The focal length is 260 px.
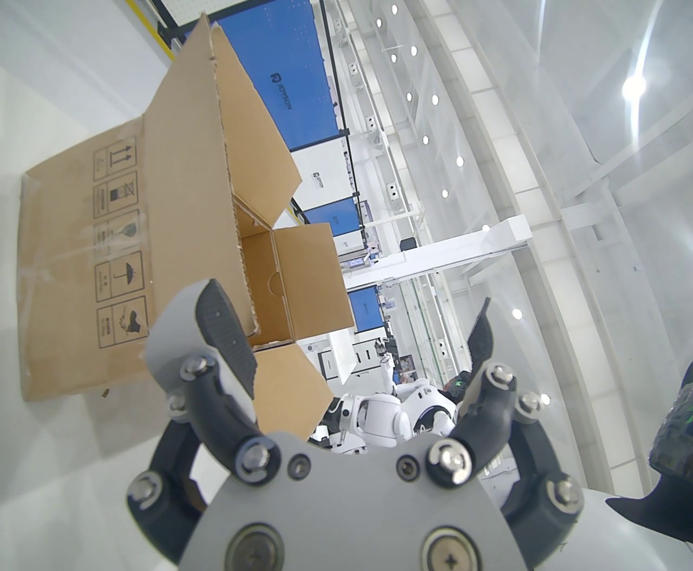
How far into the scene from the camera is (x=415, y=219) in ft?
23.187

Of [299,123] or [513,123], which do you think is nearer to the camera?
[299,123]

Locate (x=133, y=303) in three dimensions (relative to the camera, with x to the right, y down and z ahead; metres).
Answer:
(-0.168, 0.014, 0.190)

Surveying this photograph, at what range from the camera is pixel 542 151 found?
4318 mm

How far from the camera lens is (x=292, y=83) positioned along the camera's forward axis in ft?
7.316

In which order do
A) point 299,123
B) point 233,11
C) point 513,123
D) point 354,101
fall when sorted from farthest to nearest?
point 354,101, point 513,123, point 299,123, point 233,11

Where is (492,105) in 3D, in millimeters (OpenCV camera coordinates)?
(2609, -3407, 4693)

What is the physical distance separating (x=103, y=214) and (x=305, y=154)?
3245 millimetres

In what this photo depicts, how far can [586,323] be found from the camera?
13.553ft

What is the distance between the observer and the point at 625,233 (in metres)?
3.390

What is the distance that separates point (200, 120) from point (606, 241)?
5359 millimetres

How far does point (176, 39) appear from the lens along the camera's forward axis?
1.704 metres

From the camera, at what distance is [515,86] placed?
4350 mm

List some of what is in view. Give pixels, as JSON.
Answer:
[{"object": "ceiling lamps", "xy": [634, 86]}]

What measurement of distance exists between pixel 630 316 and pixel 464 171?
3.978 meters

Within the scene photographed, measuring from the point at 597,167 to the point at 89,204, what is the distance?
529.0 centimetres

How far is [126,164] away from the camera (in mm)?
197

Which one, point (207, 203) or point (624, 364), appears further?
point (624, 364)
